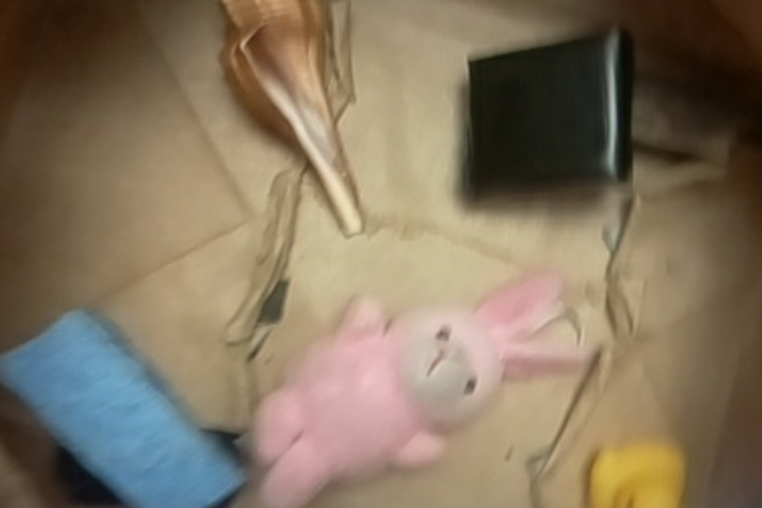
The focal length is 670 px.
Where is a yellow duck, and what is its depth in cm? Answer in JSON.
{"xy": [633, 480], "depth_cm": 20.9}
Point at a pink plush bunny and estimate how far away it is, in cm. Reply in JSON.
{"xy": [369, 400], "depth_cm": 18.5}
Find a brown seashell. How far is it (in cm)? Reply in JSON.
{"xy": [277, 51], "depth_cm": 18.4}
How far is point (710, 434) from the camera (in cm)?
22.9
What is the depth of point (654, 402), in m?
0.227
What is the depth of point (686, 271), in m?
0.225
